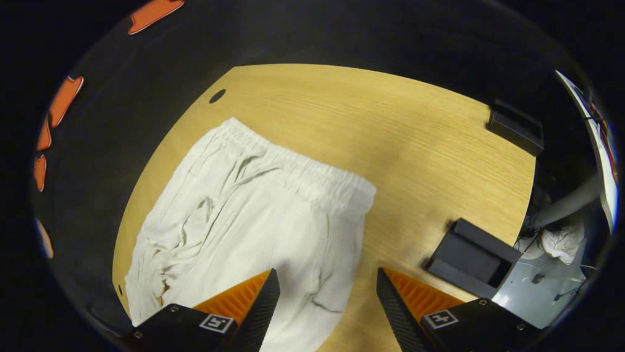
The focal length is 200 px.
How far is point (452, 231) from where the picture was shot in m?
0.135

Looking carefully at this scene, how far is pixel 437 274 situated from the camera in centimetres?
12.0

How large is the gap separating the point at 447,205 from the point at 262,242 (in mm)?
191

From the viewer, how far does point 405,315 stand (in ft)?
0.221

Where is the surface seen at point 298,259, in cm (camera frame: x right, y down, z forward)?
(-1.3, 8.9, 17.0)

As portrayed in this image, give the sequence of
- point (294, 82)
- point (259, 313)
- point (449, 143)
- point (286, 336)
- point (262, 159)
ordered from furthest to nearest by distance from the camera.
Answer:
point (294, 82)
point (262, 159)
point (449, 143)
point (286, 336)
point (259, 313)

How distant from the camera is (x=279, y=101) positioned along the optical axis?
319mm

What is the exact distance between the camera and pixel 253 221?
0.674ft

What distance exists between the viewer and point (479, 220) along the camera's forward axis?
0.435 feet

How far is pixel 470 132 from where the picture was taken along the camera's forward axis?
176mm

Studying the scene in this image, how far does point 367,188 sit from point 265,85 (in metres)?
0.334

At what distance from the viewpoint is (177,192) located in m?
0.299

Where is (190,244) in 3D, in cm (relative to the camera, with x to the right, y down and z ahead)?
(-17.4, 10.5, 22.4)

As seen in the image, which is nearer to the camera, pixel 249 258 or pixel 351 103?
pixel 249 258

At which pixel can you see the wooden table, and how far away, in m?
(406, 141), 0.201 m

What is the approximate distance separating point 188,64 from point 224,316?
2.312 feet

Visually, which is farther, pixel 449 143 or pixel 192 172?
pixel 192 172

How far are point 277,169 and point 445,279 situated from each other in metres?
0.220
